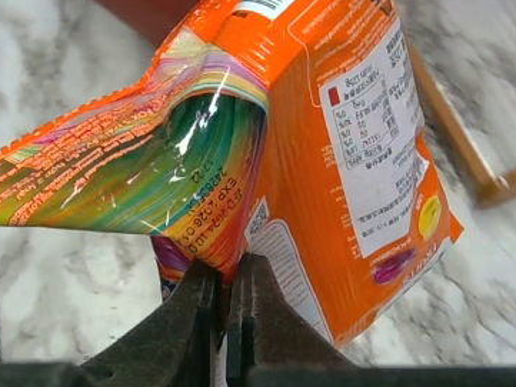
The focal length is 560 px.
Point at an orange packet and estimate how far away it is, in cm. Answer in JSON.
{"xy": [326, 136], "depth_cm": 14.0}
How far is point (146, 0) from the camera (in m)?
0.376
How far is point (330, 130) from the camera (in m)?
0.140
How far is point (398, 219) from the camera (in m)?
0.164
